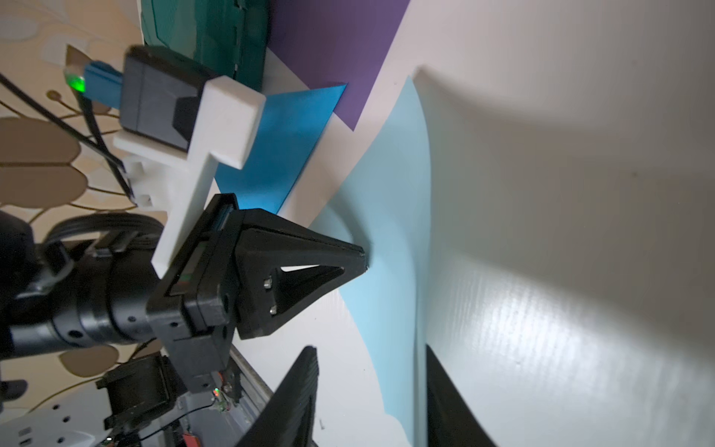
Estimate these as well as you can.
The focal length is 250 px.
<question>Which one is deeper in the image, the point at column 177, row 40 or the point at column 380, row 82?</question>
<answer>I'd go with the point at column 177, row 40.</answer>
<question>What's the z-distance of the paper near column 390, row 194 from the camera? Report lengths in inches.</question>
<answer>Its depth is about 5.9 inches.</answer>
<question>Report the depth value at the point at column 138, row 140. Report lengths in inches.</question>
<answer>I'd say 4.4 inches.</answer>
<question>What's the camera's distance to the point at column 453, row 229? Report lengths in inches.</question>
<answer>Close to 5.1 inches.</answer>
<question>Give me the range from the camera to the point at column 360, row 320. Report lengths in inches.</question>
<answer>The camera is 7.5 inches from the point at column 360, row 320.</answer>
